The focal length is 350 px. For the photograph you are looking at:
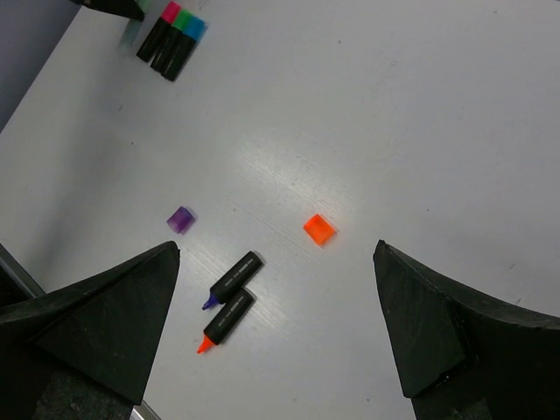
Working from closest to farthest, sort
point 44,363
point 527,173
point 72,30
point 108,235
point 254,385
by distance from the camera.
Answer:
point 44,363, point 527,173, point 254,385, point 108,235, point 72,30

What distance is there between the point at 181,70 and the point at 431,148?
0.391m

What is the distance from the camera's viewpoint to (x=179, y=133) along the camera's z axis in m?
0.519

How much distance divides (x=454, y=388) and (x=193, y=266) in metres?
0.427

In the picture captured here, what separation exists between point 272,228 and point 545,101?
13.71 inches

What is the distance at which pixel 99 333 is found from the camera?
0.089 m

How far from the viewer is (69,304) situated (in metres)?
0.081

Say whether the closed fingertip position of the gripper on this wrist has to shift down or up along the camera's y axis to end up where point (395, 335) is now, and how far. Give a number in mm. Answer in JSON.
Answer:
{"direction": "down", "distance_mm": 27}

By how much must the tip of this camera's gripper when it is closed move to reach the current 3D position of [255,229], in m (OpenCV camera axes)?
(-0.035, 0.010, 0.305)

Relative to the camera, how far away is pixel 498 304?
82mm

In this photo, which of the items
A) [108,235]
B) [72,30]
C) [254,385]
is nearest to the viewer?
[254,385]

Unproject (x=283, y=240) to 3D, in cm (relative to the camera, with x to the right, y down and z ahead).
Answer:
(-0.5, 4.1, 44.1)

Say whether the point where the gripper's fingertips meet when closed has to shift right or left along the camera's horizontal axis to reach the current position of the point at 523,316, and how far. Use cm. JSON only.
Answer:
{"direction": "right", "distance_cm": 5.6}

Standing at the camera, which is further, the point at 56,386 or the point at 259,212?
the point at 259,212

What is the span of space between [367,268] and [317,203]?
0.101 metres

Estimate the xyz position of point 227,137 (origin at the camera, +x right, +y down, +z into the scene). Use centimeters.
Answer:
(-8.5, -10.1, 49.3)

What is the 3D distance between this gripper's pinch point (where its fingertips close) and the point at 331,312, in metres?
0.285

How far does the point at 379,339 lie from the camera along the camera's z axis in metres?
0.387

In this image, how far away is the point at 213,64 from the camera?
20.63 inches

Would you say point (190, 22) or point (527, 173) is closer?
point (527, 173)

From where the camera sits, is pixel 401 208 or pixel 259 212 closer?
pixel 401 208

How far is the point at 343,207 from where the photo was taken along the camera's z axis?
1.398 feet

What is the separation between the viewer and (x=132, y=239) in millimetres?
509

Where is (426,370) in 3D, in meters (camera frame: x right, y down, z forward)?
(0.039, 0.045, 0.094)

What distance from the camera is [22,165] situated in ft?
1.991

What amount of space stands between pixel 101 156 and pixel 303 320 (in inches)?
16.27

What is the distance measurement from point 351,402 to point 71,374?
0.376 m
